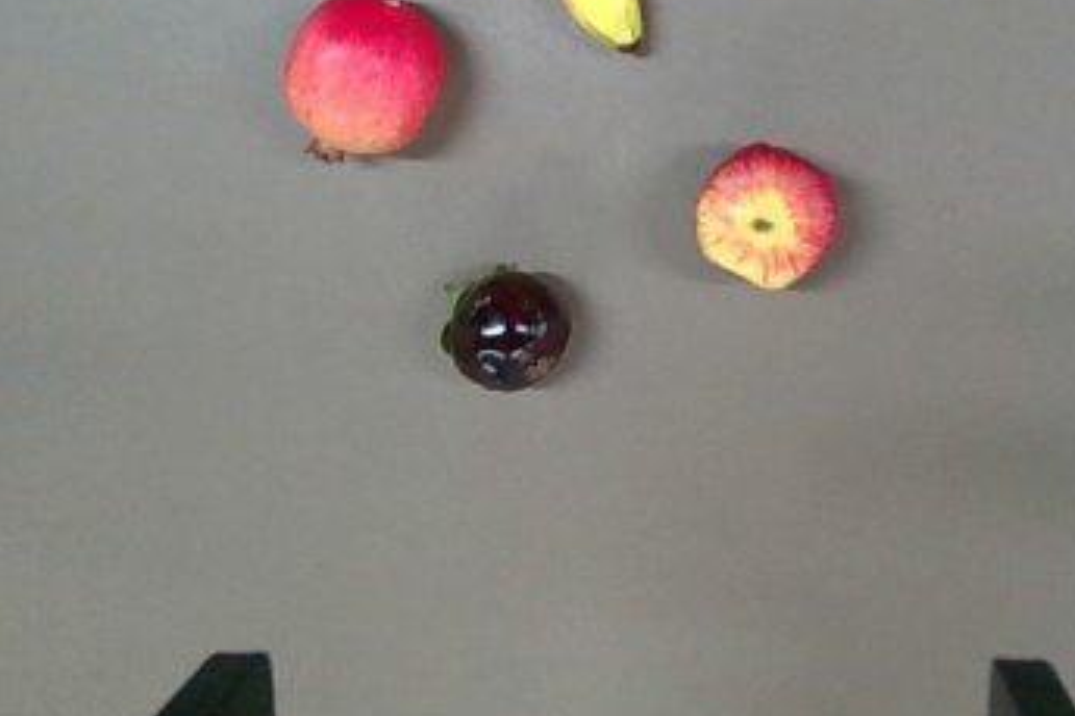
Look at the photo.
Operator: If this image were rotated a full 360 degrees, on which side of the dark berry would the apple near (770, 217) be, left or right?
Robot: Right
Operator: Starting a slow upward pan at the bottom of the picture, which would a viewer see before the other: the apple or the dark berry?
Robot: The dark berry
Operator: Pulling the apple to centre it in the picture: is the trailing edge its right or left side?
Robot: Right
